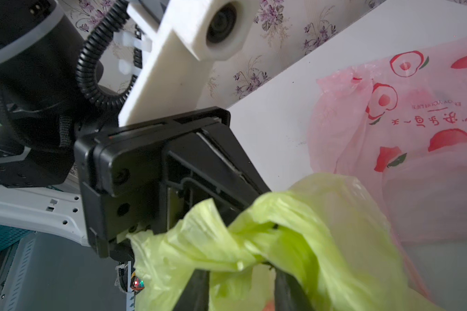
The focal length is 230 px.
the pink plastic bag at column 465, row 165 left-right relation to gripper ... Right.
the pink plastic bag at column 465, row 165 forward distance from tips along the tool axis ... 215 millimetres.
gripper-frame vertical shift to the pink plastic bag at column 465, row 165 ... 85 millimetres down.
